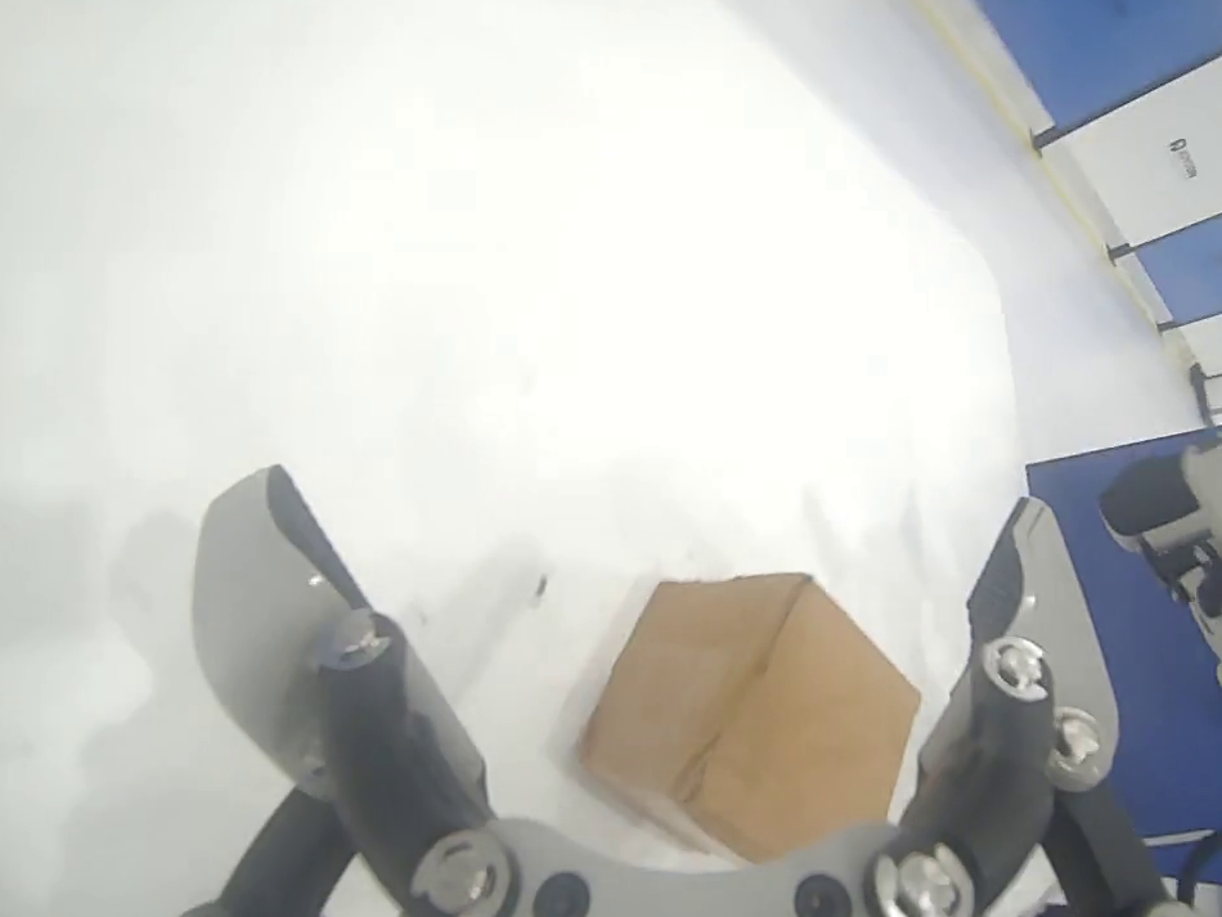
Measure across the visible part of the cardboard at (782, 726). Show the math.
Real size ≈ 10.9 cm
Edge pixels: (626, 648), (894, 782)
Size in the image = √((894 − 626)² + (782 − 648)²) = 300 px
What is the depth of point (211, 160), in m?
0.178
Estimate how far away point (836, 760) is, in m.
0.203
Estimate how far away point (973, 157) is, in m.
2.650
